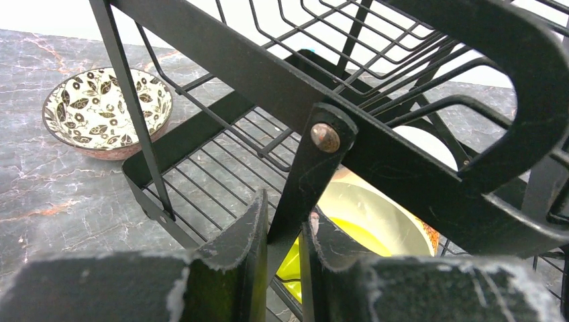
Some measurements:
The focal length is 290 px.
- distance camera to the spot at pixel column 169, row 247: 279 mm
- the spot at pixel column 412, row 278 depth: 32 mm
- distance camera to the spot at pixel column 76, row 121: 309 mm
